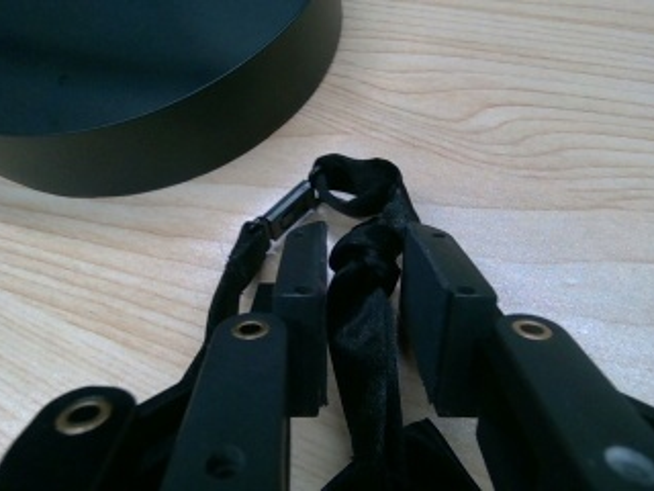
> 60 millimeters — is point 419,377 closer than that to the camera?
no
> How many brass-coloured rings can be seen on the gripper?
There are three brass-coloured rings.
> How far back from the lens is the small metal clasp at pixel 291,209? No need to be exact.
111 millimeters
> Quick sanity check: the spot at pixel 360,185 more than 200 millimeters out from the camera?
no
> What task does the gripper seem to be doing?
It seems to be about to grasp a knotted strip of black fabric.
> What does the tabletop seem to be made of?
Light wood or wood-look laminate
